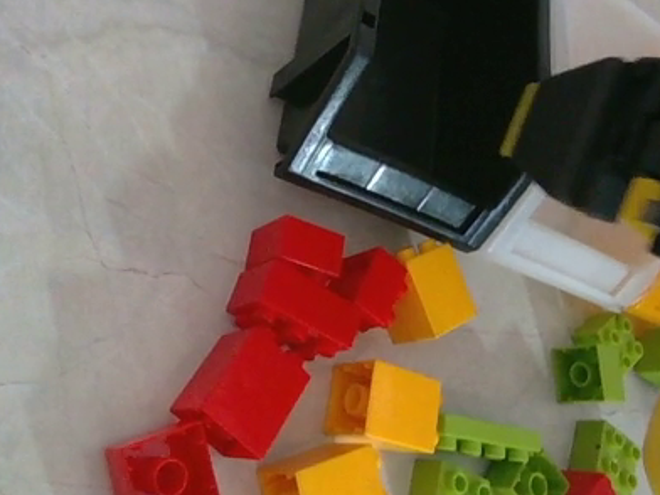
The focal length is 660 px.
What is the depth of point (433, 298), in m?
0.313
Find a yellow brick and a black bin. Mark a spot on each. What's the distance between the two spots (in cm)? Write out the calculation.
Yellow brick: pixel (388, 404), depth ≈ 28.1 cm
Black bin: pixel (425, 27), depth ≈ 41.2 cm
Gap in the image plane ≈ 19.4 cm
Depth gap = 41.2 − 28.1 = 13.1 cm
Total distance = √(gap in the image plane² + depth gap²) = √(19.4² + 13.1²) = 23.4 cm
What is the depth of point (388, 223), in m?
0.355
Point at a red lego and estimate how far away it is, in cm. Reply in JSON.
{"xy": [162, 477], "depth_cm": 23.5}
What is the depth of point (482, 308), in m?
0.372
